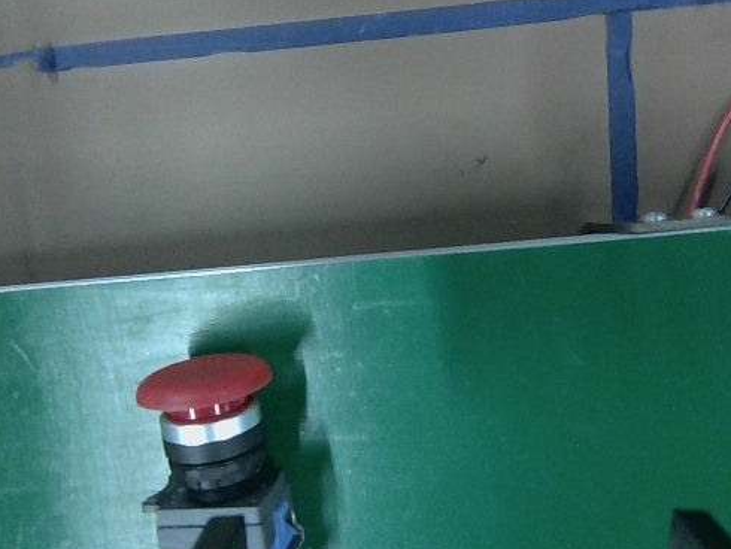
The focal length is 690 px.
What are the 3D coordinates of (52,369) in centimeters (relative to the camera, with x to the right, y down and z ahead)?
(-10.5, 3.2, 23.9)

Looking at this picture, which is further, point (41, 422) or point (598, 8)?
point (598, 8)

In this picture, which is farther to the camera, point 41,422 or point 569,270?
point 41,422

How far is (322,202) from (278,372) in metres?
0.089

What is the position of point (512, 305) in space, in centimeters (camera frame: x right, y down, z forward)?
(4.5, 0.9, 21.2)

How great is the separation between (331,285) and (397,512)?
7.7 cm

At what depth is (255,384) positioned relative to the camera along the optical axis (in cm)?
20.9

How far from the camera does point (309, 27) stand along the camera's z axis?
0.933 feet

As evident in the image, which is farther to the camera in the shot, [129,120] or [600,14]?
[129,120]

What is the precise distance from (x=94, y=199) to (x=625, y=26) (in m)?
0.230

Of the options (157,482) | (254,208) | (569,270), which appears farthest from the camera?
(254,208)

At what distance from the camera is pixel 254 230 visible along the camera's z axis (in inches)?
11.61

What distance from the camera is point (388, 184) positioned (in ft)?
0.932

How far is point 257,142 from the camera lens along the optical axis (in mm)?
292

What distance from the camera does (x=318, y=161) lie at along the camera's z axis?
288 millimetres

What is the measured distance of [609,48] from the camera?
266 mm

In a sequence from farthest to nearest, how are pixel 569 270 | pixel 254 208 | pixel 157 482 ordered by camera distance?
pixel 254 208 → pixel 157 482 → pixel 569 270

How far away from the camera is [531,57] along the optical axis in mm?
271

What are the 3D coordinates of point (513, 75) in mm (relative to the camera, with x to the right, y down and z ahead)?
(59, -79, 272)

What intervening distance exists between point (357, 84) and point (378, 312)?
0.110m

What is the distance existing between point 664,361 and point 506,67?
0.132 metres

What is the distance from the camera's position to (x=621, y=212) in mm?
270
